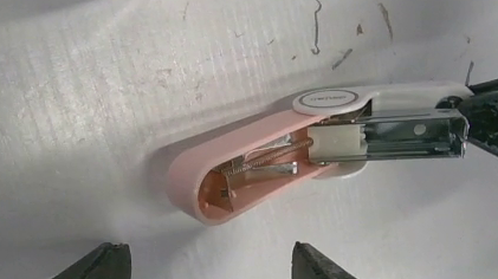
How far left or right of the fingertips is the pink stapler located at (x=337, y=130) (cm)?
right by 4.6
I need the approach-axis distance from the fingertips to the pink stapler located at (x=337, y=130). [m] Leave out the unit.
0.042
